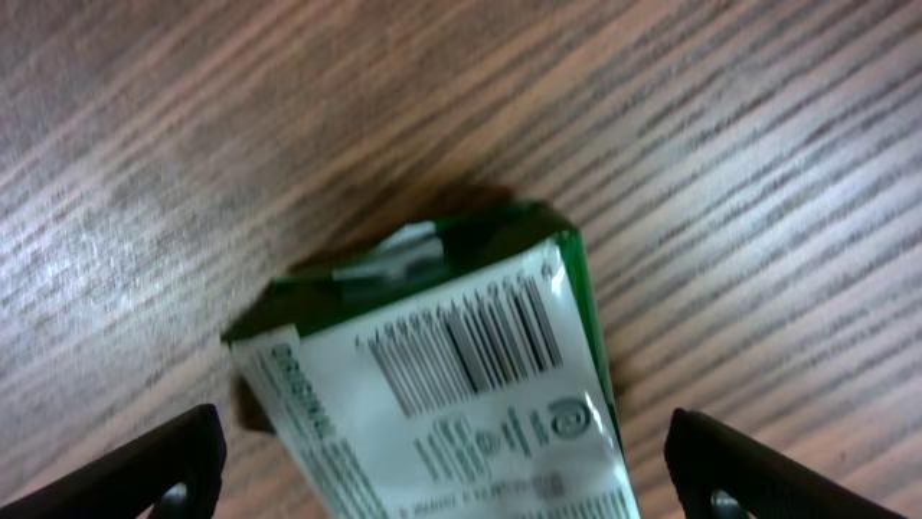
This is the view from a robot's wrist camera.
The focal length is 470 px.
Aligning with the small packet near <418, 351>. Lateral correction? Vertical correction, in inches? Number only. Positive means right and down. Answer: (-0.2, -1.2)
